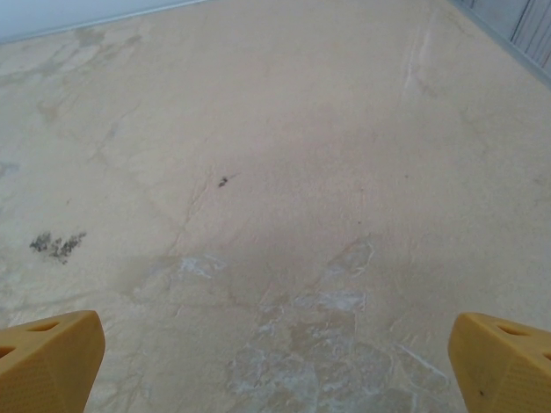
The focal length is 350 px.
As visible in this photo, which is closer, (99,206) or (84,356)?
(84,356)

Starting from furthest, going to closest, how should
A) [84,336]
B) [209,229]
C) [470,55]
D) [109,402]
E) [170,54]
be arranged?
[170,54] → [470,55] → [209,229] → [109,402] → [84,336]

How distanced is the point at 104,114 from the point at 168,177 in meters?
0.092

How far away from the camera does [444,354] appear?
14.1 cm

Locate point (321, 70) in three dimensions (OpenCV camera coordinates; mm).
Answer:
(35, -103, 262)

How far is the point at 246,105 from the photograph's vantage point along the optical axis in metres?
0.247

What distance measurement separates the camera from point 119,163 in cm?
22.6

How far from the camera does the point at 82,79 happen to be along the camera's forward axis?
29.1 cm

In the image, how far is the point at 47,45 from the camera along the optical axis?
33.4 centimetres

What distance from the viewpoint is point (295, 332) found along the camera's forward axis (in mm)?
152

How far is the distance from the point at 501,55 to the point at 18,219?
344 millimetres

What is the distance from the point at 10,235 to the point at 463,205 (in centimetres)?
25.5

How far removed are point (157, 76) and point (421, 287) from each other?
9.80 inches

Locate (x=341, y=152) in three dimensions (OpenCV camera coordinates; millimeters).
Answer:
(40, -33, 212)

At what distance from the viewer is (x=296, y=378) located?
14.2 cm

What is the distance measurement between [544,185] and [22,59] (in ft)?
1.404

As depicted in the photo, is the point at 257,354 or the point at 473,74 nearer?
the point at 257,354

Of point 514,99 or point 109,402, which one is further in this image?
point 514,99

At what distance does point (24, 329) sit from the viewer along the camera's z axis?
0.079m

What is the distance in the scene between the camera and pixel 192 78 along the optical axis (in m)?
0.273

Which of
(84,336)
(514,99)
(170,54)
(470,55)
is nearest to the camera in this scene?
(84,336)

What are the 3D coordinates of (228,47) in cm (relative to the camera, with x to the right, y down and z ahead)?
(-4.0, -13.8, 29.6)

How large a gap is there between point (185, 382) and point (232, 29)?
0.948ft
